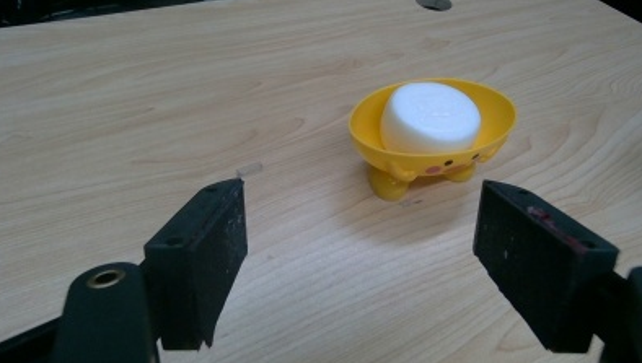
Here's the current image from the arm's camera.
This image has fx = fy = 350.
Please compare pixel 144,287 and pixel 62,137 and say which is nearer to the camera.
Answer: pixel 144,287
camera to pixel 51,199 distance pls
Report lengths in cm.
Answer: ~24.6cm
Give the depth of pixel 124,194 relative to the camera. Report lengths in cm.
Answer: ~25.2cm
